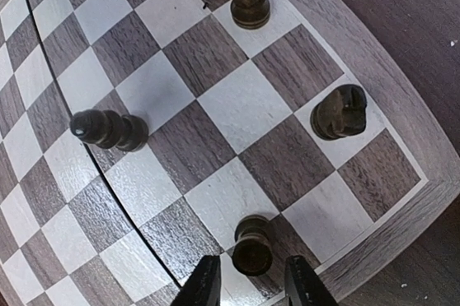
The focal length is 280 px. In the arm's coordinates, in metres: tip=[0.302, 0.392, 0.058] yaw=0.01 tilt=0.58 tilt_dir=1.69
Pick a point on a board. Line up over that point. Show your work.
Board: at (98, 32)
Going straight down, the gripper lands at: (252, 269)
Offset right in the image ≈ -0.081 m
Offset up in the image ≈ 0.108 m
Image right, in the arm's axes = (cos(yaw), sin(yaw)) = (cos(0.01), sin(0.01)) = (1.000, 0.010)
Image up, in the arm's axes = (-sin(yaw), cos(yaw)) = (-0.010, 1.000)
Move = offset right × image right + offset up × image up = -0.081 × (1.000, 0.010) + 0.108 × (-0.010, 1.000) = (-0.082, 0.107) m
New position = tip + move = (0.302, 0.392) + (-0.082, 0.107) = (0.220, 0.499) m
Distance to move = √((-0.082)² + 0.107²) = 0.135 m
Lined up to begin with (within 0.02 m)? 0.135 ≥ 0.02, so no
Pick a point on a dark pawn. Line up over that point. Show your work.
Dark pawn: at (107, 130)
Going straight down, the gripper lands at: (252, 269)
Offset right in the image ≈ -0.048 m
Offset up in the image ≈ 0.050 m
Image right, in the arm's axes = (cos(yaw), sin(yaw)) = (cos(0.01), sin(0.01)) = (1.000, 0.010)
Image up, in the arm's axes = (-sin(yaw), cos(yaw)) = (-0.010, 1.000)
Move = offset right × image right + offset up × image up = -0.048 × (1.000, 0.010) + 0.050 × (-0.010, 1.000) = (-0.049, 0.050) m
New position = tip + move = (0.302, 0.392) + (-0.049, 0.050) = (0.253, 0.442) m
Distance to move = √((-0.049)² + 0.050²) = 0.070 m
Lined up to begin with (within 0.02 m)? 0.070 ≥ 0.02, so no
